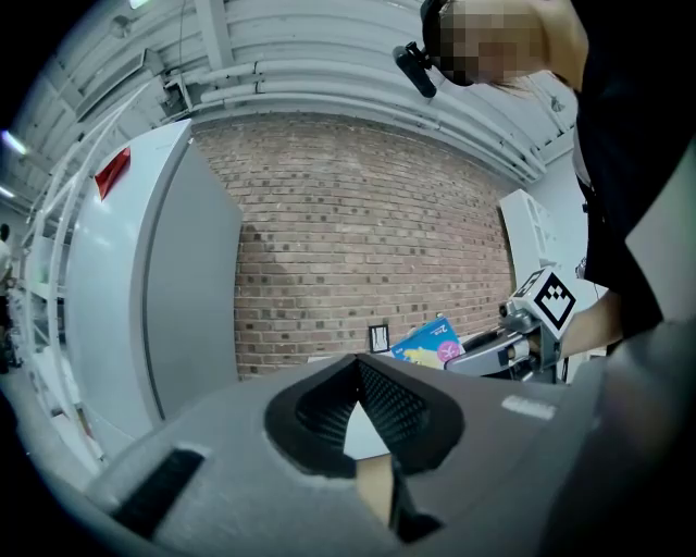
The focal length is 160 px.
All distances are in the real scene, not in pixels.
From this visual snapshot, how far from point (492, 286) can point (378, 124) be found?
5.467 feet

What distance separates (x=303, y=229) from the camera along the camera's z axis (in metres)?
0.86

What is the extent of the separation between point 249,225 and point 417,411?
1.01m

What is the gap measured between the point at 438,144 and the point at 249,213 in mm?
1751

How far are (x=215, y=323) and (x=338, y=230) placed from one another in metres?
0.74

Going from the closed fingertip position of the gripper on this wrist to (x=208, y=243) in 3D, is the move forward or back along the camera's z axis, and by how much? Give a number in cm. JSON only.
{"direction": "forward", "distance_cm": 36.2}

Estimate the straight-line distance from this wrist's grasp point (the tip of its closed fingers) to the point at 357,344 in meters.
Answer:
0.79

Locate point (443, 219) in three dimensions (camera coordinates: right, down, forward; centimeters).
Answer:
(67.0, -41.3, 106.8)

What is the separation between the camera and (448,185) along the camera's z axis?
114.1cm

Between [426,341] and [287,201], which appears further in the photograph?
[287,201]

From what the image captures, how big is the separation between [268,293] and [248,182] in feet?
2.29

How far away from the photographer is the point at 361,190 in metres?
0.96

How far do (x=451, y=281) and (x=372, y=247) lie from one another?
0.60m

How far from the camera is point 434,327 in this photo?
0.20 m

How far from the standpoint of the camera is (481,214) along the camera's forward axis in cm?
118.1

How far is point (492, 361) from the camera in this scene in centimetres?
14.4

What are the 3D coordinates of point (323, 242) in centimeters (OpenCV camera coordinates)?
(-15.0, -18.4, 87.4)

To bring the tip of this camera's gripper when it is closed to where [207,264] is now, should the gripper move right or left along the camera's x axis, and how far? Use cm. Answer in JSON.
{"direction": "left", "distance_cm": 52.0}

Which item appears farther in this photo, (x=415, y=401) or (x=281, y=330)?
(x=281, y=330)

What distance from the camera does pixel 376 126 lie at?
3.585ft

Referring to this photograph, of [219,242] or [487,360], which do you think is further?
[219,242]

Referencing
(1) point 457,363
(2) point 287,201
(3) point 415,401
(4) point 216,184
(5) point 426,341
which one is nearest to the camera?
(3) point 415,401

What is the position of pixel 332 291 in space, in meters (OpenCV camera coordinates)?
(-0.098, 0.080, 0.850)

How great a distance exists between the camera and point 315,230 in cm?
87.4

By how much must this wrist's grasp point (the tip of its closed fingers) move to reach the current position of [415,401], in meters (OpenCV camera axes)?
(0.018, -0.003, -0.057)

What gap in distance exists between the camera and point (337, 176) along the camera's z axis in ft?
3.10

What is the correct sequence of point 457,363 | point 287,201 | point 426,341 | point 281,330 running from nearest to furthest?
point 457,363 < point 426,341 < point 281,330 < point 287,201
